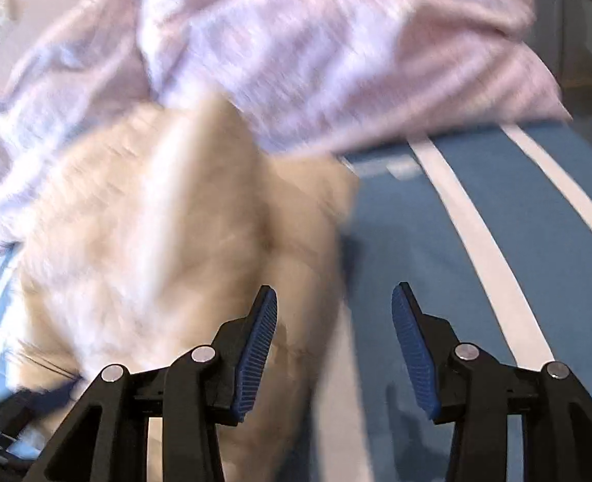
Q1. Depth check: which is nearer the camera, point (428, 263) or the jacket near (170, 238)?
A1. The jacket near (170, 238)

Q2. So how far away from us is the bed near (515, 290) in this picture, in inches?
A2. 7.8in

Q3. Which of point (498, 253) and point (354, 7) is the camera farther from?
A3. Point (354, 7)

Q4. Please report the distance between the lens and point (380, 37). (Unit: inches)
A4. 10.6in

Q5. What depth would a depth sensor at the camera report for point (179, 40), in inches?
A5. 12.6in

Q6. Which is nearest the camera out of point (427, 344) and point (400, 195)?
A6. Point (427, 344)

